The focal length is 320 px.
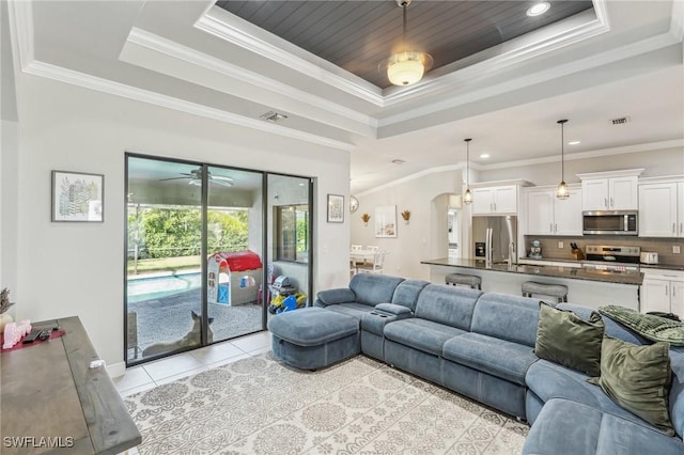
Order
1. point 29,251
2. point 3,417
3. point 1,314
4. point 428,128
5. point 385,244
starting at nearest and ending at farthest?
1. point 3,417
2. point 1,314
3. point 29,251
4. point 428,128
5. point 385,244

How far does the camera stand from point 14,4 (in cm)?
187

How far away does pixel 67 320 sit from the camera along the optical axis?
2.64m

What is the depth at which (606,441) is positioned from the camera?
1.65 meters

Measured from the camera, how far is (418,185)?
834cm

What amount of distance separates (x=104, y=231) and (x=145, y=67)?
5.39ft

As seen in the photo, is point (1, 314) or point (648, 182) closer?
point (1, 314)

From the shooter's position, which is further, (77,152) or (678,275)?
(678,275)

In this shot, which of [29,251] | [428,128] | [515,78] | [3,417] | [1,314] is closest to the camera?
[3,417]

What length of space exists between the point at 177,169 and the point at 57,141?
1.12 metres

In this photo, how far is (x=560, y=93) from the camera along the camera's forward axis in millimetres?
3338

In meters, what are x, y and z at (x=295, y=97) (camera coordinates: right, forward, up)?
(-0.56, 3.89, 1.57)

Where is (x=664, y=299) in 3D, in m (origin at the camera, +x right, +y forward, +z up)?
(4.80, 4.78, -1.07)

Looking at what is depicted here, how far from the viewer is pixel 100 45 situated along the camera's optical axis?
2.59 meters

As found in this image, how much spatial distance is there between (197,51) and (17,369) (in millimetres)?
2782

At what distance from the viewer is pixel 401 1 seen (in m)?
2.58

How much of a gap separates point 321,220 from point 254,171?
4.43 ft

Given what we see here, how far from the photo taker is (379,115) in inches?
191

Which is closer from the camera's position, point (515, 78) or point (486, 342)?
point (486, 342)

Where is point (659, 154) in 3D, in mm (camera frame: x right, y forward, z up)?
(5299, 5352, 1220)

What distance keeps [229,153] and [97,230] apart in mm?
1695

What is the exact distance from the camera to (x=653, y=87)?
3174 mm

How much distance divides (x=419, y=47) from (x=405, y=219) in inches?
221
